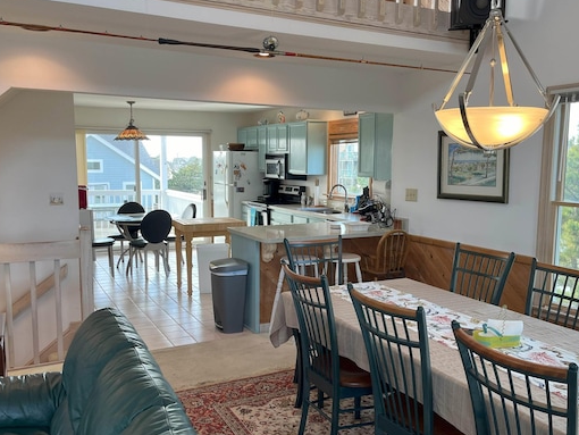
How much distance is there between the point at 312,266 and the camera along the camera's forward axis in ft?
15.7

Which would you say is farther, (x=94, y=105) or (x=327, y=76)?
(x=94, y=105)

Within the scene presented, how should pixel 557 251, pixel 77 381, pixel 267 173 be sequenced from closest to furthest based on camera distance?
pixel 77 381 < pixel 557 251 < pixel 267 173

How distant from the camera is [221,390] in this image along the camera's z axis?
3445mm

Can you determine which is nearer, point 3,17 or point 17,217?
point 3,17

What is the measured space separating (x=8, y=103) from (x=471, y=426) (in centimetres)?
468

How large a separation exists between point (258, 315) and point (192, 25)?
2.45 metres

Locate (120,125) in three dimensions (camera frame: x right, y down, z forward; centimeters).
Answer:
(-286, -156, 906)

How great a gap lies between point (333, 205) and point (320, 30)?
3.96m

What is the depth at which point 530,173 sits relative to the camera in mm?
3963

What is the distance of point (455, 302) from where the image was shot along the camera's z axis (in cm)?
290

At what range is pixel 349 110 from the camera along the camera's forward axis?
16.8 ft

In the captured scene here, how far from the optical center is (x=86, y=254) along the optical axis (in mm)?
3686

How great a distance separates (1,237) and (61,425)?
3337 millimetres

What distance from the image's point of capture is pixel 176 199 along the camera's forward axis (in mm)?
9814

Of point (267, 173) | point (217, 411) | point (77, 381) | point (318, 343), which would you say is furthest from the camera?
point (267, 173)

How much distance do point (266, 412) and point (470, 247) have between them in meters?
2.38

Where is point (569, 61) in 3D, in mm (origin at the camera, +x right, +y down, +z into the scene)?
(1964, -1090, 3650)

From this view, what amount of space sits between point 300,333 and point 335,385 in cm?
41

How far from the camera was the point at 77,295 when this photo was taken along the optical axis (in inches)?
206

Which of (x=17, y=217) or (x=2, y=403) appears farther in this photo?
(x=17, y=217)

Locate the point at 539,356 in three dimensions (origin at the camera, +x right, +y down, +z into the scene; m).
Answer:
(1.00, 0.55, 2.06)

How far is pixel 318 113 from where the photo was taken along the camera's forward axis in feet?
24.7
